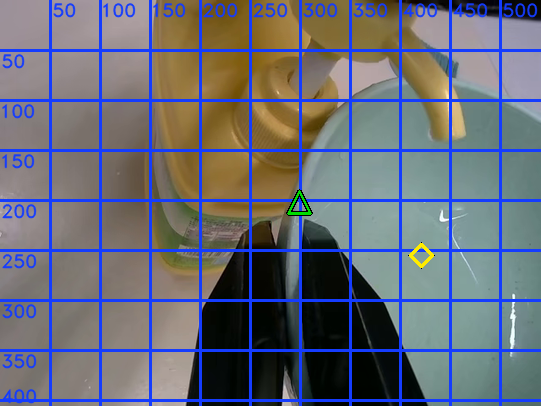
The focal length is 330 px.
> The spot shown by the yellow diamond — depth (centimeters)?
Roughly 13.6cm.
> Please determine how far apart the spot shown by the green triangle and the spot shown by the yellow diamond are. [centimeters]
Roughly 8.6cm.
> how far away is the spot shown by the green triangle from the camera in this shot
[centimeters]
Roughly 7.6cm.
